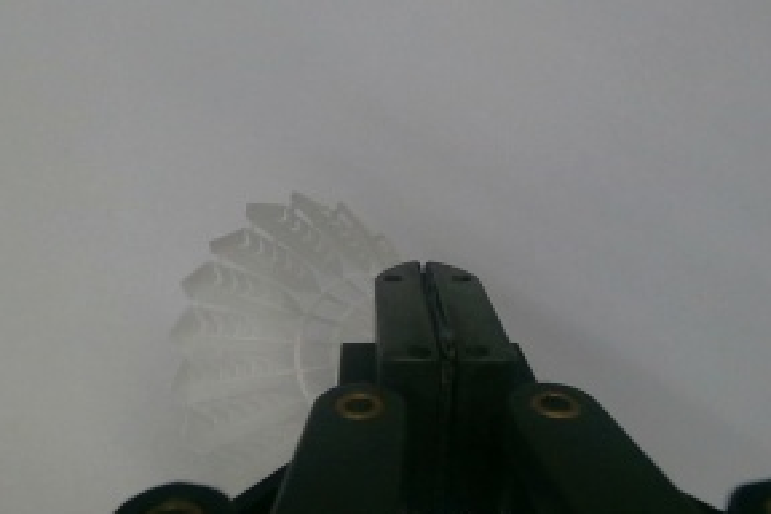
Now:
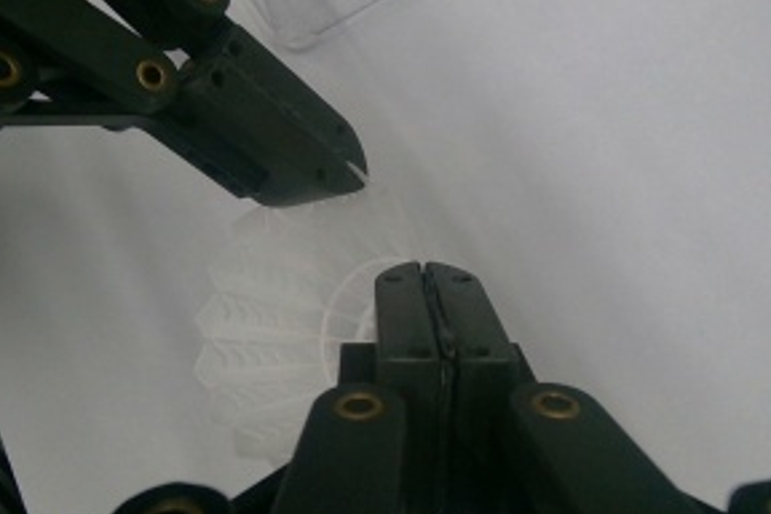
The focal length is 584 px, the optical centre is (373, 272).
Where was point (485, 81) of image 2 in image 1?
out of view
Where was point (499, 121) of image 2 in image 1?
out of view
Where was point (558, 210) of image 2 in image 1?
[12, 160]
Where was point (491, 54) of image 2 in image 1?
out of view
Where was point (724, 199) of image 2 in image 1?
[149, 99]
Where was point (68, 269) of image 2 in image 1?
out of view
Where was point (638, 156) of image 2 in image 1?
[72, 91]
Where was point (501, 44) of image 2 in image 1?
out of view
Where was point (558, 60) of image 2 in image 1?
out of view
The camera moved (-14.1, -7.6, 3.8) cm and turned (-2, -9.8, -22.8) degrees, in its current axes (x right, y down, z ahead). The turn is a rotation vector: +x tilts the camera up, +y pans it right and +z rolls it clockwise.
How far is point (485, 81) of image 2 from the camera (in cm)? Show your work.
Match in image 1: out of view, so can't triangulate
Depth by eye ≈ 22.7 cm
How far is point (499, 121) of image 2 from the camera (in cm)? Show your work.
Match in image 1: out of view, so can't triangulate
Depth by eye ≈ 22.3 cm
